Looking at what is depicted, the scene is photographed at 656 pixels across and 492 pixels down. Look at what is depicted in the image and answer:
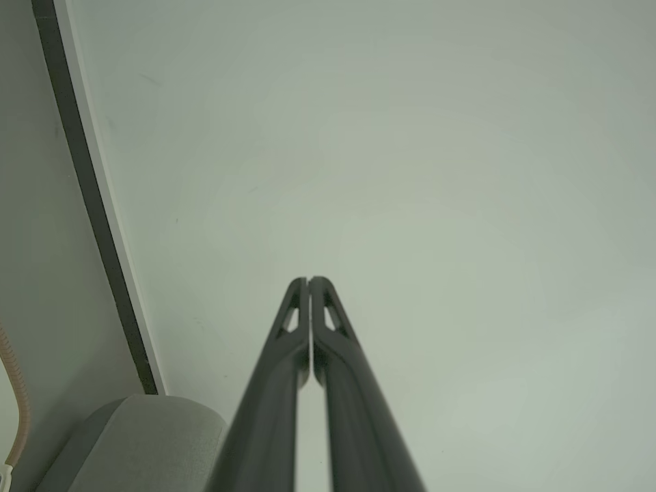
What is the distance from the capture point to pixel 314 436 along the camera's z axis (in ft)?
3.276

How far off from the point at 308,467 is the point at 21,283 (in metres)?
0.986

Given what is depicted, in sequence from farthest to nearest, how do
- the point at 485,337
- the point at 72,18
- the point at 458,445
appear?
the point at 458,445
the point at 485,337
the point at 72,18

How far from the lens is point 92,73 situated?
0.583 metres

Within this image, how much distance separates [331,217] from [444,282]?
0.312 metres

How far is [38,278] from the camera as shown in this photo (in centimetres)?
55.6

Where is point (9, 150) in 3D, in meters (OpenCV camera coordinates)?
(-0.522, -0.159, 0.497)

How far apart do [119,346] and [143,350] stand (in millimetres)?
67

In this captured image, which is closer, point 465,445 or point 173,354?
point 173,354

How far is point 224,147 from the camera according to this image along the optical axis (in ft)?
2.137

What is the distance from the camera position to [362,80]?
2.016ft

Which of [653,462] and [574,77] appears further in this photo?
[653,462]

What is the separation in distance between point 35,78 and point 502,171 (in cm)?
89.1

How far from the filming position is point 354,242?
29.53 inches

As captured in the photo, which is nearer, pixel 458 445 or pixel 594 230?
pixel 594 230

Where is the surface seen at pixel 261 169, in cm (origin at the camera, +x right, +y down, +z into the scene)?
(-13.4, -15.4, 67.3)

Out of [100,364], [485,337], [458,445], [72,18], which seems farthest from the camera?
[458,445]

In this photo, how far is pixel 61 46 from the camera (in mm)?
552

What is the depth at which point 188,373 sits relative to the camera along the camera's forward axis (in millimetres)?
903

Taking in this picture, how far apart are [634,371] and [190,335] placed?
48.00 inches

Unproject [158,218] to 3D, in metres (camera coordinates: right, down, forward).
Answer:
(-0.371, -0.061, 0.707)

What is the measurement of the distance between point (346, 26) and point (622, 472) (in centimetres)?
164.0

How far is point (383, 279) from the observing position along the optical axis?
31.19 inches
